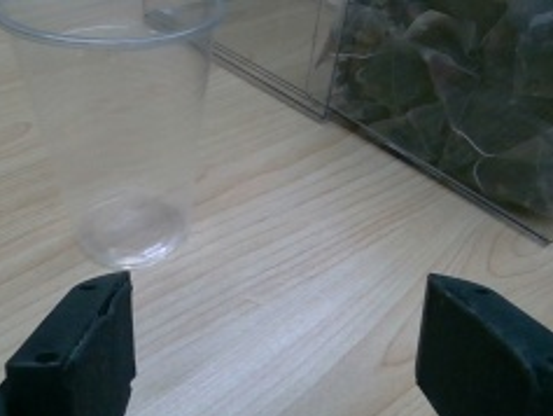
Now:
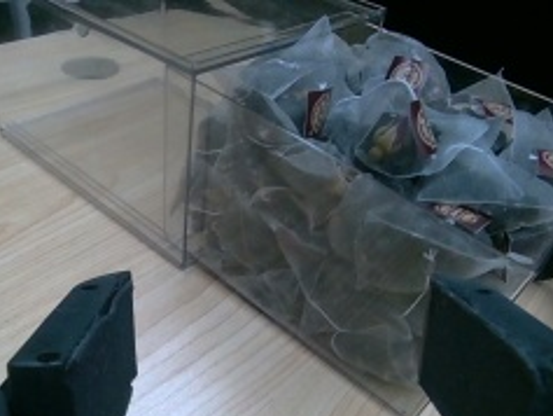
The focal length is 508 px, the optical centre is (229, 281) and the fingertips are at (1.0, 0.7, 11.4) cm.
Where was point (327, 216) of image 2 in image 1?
[488, 30]
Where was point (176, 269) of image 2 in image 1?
[315, 123]
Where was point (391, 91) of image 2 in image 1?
out of view
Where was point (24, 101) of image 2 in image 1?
out of view
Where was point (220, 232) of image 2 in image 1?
[366, 78]
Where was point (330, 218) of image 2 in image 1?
[491, 32]
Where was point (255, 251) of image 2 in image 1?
[402, 89]
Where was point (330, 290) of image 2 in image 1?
[479, 113]
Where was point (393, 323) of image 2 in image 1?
[545, 137]
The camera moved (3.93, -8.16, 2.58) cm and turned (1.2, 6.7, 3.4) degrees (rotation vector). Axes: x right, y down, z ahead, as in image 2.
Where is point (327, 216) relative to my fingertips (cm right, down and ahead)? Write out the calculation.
Match in image 1: (488, 30)
Lens distortion: small
With the camera's turn undone = (488, 30) rotated by (-1.2, -6.7, -3.4) degrees = (401, 42)
Disparity in y = 42 - 216 = -174 px
Pixels from centre = 42 - 281 = -239 px
Depth = (focal length * move down - pixels from centre * move ahead) / disparity = (508 * (-8.16) - (-239) * 2.58) / (-174) = (-4145.28 - (-616.62)) / (-174) = -3528.66 / (-174) = 20.3 cm
Right of the camera = (x - centre x) * depth / focal length = (327 - 229) * 20.3 / 508 = 3.9 cm
Down from the camera = (y - centre y) * depth / focal length = (216 - 281) * 20.3 / 508 = -2.6 cm
Offset = (right, down, depth) - fingertips = (3.9, -2.6, 20.3) - (1.0, 0.7, 11.4) = (2.9, -3.3, 8.9) cm
Is that point where the fingertips would close? no
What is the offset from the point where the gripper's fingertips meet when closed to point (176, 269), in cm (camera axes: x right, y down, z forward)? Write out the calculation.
Match in image 1: (315, 123)
Lens distortion: small
With the camera's turn undone = (315, 123) rotated by (-1.2, -6.7, -3.4) degrees = (246, 133)
Disparity in y = 133 - 269 = -136 px
Pixels from centre = 133 - 281 = -148 px
Depth = (focal length * move down - pixels from centre * move ahead) / disparity = (508 * (-8.16) - (-148) * 2.58) / (-136) = (-4145.28 - (-381.84)) / (-136) = -3763.44 / (-136) = 27.7 cm
Right of the camera = (x - centre x) * depth / focal length = (176 - 229) * 27.7 / 508 = -2.9 cm
Down from the camera = (y - centre y) * depth / focal length = (269 - 281) * 27.7 / 508 = -0.7 cm
Offset = (right, down, depth) - fingertips = (-2.9, -0.7, 27.7) - (1.0, 0.7, 11.4) = (-3.9, -1.4, 16.3) cm
Is that point where the fingertips would close? no
